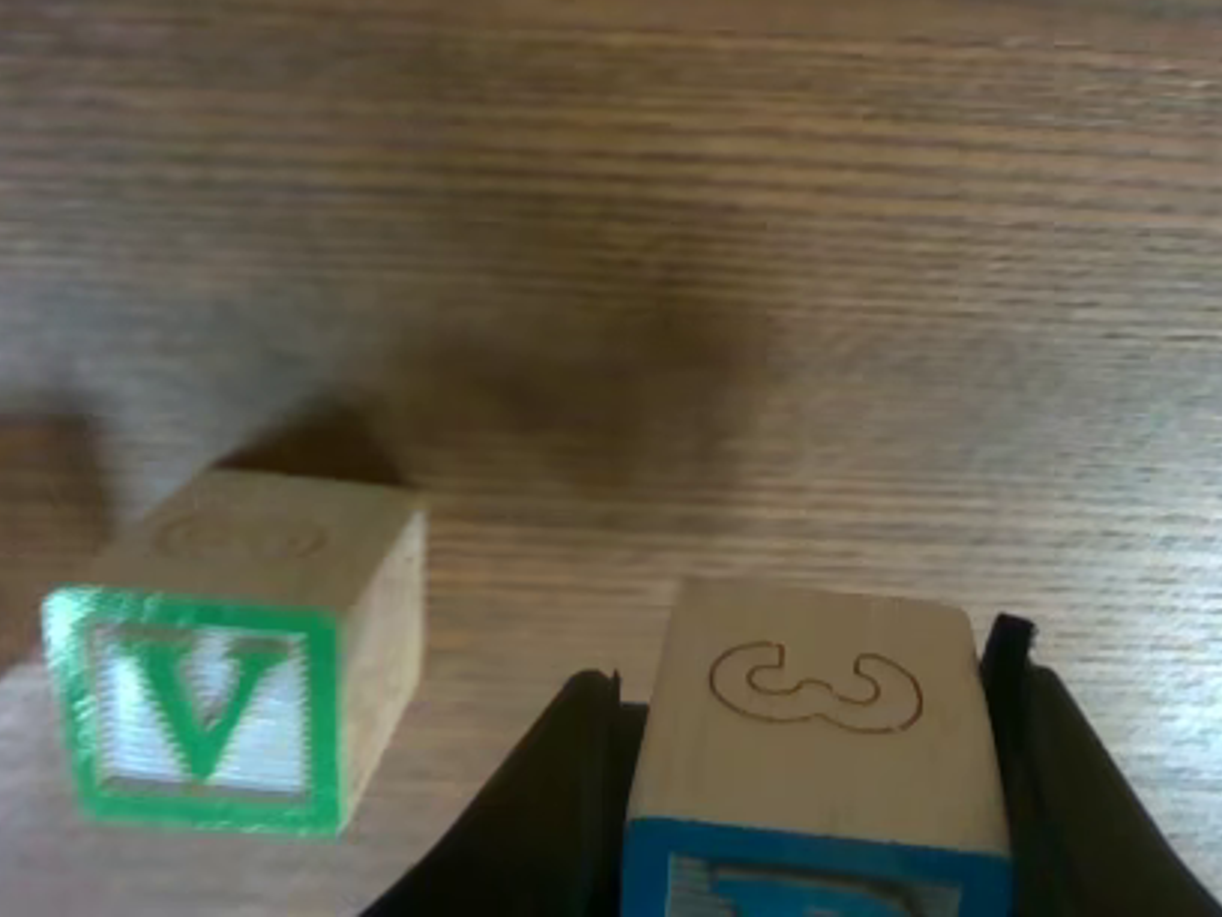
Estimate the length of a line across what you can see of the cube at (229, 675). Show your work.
Physical size ≈ 4.2 cm
Edge pixels: (221, 827), (242, 471)
Size in pixels = √((242 − 221)² + (827 − 471)²) = 357 px
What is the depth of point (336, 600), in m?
0.10
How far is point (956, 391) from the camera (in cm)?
12.9
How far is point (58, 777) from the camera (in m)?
0.14
